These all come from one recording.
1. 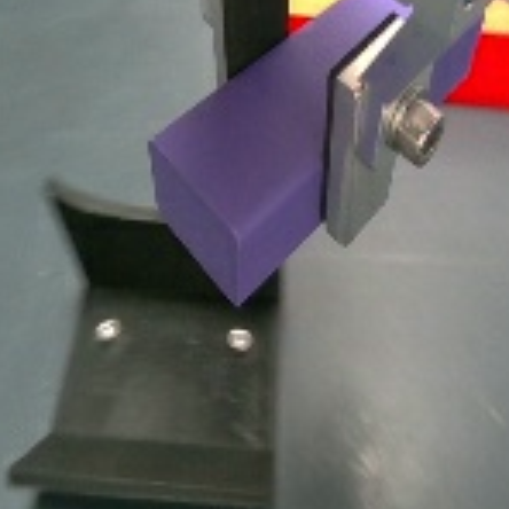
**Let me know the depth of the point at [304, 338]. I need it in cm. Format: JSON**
{"answer_cm": 30.9}

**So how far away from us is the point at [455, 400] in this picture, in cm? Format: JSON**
{"answer_cm": 28.5}

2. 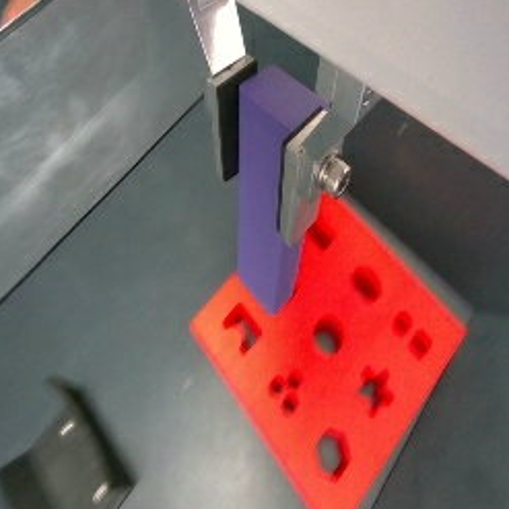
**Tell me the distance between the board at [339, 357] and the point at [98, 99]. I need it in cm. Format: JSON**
{"answer_cm": 45.4}

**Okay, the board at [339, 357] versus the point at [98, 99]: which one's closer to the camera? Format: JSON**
{"answer": "board at [339, 357]"}

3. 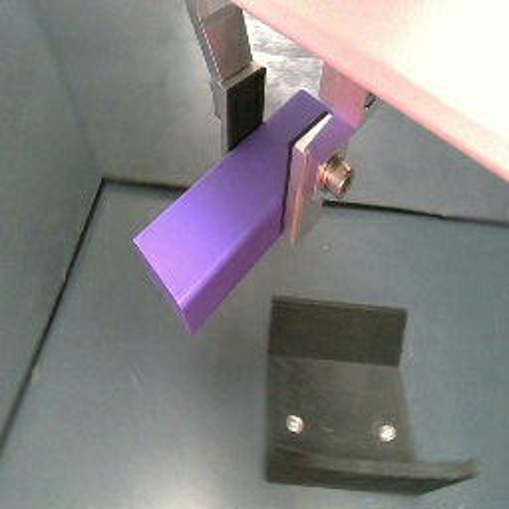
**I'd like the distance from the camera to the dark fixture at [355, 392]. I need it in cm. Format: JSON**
{"answer_cm": 26.8}

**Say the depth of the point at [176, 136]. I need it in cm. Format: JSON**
{"answer_cm": 36.0}

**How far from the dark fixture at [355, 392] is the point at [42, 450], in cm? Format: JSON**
{"answer_cm": 25.7}

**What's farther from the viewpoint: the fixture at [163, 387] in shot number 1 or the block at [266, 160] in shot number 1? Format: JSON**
{"answer": "fixture"}

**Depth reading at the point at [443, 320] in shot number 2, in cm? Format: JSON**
{"answer_cm": 37.5}

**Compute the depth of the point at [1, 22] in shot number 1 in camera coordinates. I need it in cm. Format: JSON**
{"answer_cm": 46.3}

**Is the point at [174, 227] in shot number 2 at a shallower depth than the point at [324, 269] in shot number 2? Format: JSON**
{"answer": false}

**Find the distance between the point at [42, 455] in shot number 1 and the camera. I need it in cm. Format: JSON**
{"answer_cm": 26.0}

